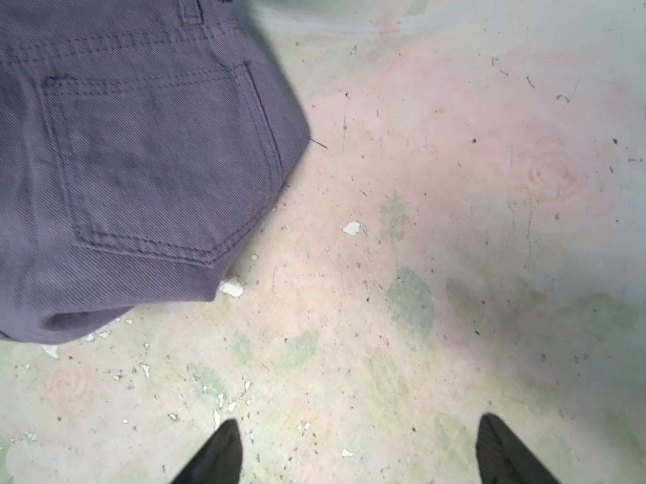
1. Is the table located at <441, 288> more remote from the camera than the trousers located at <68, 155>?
Yep.
